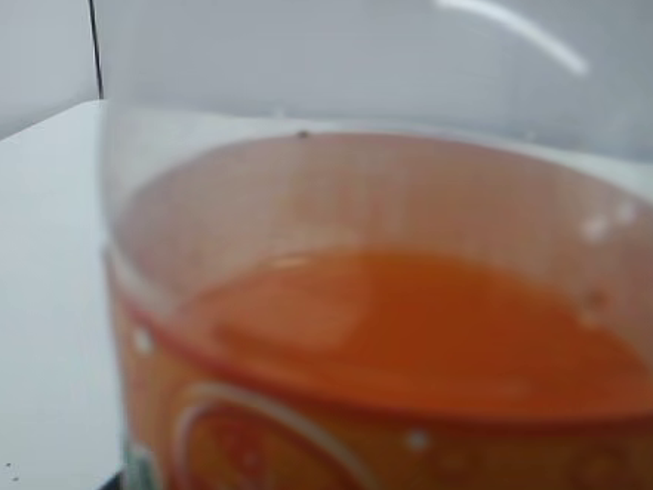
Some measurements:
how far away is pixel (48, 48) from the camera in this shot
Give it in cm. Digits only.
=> 61.9
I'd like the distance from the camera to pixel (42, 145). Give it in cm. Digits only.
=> 55.5
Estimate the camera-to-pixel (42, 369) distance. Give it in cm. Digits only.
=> 30.9
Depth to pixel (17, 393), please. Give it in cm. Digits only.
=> 29.5
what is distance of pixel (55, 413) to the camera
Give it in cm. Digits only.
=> 28.4
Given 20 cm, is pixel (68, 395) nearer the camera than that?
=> no
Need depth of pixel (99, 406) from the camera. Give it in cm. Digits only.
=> 28.9
